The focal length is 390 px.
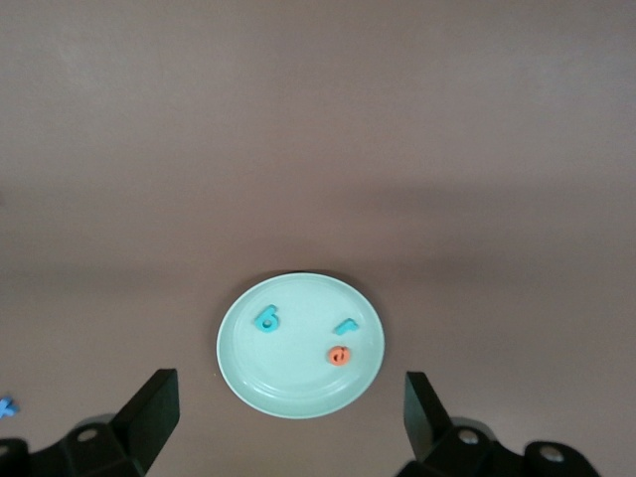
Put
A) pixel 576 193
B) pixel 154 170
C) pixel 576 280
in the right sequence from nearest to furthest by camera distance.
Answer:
1. pixel 154 170
2. pixel 576 193
3. pixel 576 280

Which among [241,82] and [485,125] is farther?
[485,125]

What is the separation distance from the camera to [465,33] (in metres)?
0.39

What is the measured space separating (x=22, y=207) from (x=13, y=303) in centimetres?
11.9

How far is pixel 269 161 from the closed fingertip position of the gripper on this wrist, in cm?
29.4

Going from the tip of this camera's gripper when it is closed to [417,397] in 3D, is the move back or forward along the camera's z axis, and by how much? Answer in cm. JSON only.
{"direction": "back", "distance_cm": 3.7}

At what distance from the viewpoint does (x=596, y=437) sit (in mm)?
555

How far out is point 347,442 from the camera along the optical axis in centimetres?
53.0

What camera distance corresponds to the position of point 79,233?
16.70 inches

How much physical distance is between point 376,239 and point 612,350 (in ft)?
1.21

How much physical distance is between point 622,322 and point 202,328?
54.5 cm

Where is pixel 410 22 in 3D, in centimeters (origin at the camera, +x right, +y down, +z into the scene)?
(9.2, -22.0, 38.6)

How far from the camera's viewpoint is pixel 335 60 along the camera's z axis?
15.41 inches

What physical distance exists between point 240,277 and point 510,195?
0.33 m

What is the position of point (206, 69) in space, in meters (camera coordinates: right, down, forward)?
(-0.115, -0.173, 0.386)

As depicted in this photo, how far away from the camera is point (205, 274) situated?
1.469 ft

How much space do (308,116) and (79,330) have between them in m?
0.37

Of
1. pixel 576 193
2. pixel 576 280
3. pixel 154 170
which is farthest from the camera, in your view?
pixel 576 280

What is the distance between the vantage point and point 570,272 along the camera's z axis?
478mm

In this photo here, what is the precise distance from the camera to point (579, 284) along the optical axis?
484 mm

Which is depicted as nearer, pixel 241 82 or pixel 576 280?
pixel 241 82

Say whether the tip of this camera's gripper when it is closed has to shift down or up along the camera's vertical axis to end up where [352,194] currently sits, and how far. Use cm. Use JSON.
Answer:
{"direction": "up", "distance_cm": 11.1}

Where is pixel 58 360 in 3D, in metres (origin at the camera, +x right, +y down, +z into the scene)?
(-0.322, 0.147, 0.467)

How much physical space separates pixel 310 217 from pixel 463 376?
29.9cm

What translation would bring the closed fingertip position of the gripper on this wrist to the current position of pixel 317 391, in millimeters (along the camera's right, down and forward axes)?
(7, 134, 330)

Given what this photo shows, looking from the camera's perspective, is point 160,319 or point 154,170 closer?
point 154,170

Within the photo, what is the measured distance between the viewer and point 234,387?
46.3 cm
